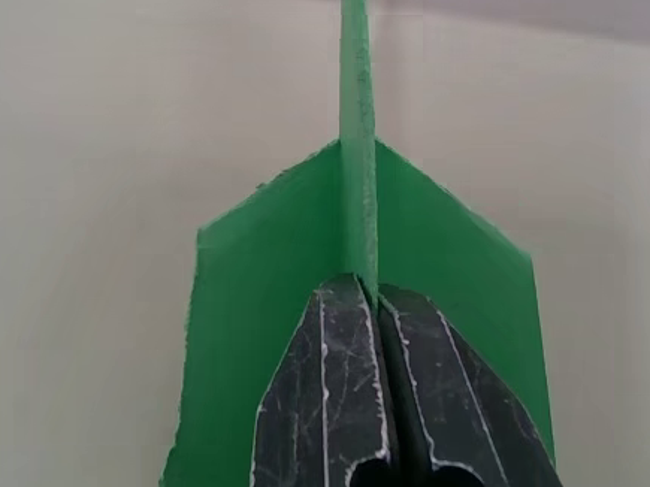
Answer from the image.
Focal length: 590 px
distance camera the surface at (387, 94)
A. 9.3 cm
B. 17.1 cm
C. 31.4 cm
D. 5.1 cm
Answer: B
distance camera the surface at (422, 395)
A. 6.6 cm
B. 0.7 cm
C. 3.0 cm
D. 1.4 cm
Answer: A
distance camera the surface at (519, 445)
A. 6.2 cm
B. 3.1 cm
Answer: A
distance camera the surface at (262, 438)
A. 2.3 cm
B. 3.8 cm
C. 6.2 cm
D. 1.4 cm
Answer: C
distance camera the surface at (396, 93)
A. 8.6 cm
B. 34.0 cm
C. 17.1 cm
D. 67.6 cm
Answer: C
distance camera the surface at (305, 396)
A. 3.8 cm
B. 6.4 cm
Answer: B
